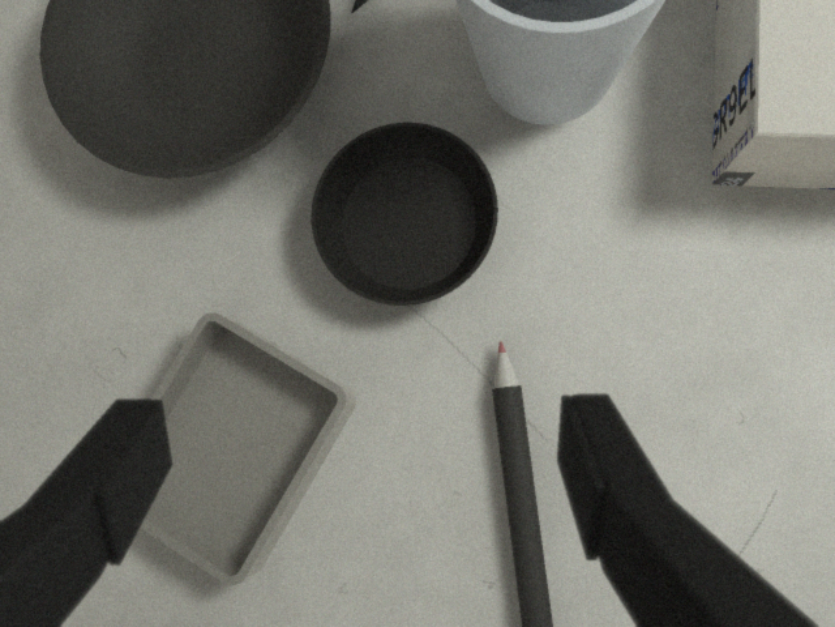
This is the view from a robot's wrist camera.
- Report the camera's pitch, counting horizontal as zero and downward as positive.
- Approx. 79°.
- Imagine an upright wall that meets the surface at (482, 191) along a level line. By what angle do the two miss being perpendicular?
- Approx. 64°.
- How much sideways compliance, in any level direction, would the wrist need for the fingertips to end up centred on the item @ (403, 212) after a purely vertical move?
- Approx. 79 millimeters.
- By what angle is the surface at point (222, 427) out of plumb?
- Approx. 90°.
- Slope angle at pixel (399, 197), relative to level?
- Approx. 0°.
